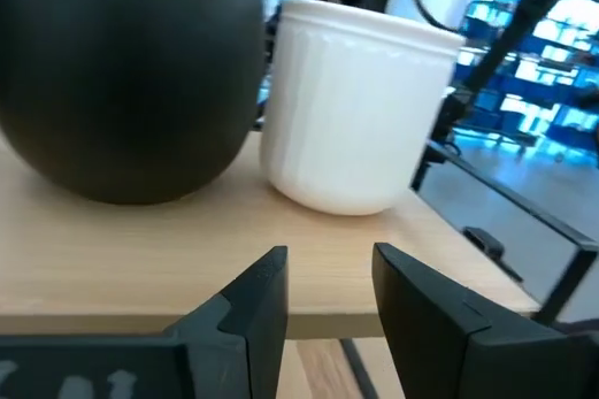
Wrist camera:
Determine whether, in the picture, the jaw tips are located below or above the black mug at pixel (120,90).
below
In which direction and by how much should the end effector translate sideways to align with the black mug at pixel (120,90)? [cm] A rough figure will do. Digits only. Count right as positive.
-7
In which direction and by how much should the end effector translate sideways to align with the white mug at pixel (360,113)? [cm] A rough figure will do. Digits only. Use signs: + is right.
2
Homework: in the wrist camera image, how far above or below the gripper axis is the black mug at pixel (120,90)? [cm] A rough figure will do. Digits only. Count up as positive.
5
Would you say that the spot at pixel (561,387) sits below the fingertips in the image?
yes
